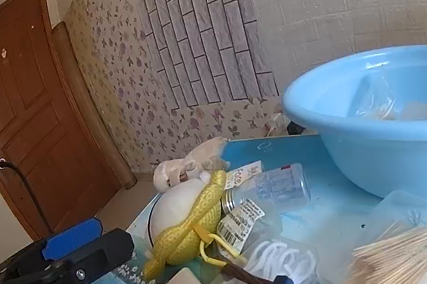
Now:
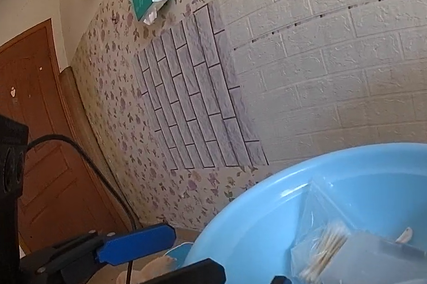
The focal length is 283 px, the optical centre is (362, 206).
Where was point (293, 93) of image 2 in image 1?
[311, 26]
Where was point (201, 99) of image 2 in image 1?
[213, 35]
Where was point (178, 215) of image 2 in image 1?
[175, 157]
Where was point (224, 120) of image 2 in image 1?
[236, 53]
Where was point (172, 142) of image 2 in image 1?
[176, 80]
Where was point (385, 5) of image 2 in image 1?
out of view
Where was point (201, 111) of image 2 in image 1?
[212, 47]
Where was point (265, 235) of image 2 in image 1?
[335, 102]
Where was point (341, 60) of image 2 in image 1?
out of view
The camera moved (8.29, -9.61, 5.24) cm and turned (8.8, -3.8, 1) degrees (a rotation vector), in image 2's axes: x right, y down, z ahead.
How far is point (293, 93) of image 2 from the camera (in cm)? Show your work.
Match in image 1: (311, 26)
Lens distortion: too large to triangulate
Depth ≈ 71.6 cm
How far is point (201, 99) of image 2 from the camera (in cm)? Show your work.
Match in image 1: (213, 35)
Lens distortion: too large to triangulate
Depth ≈ 82.7 cm
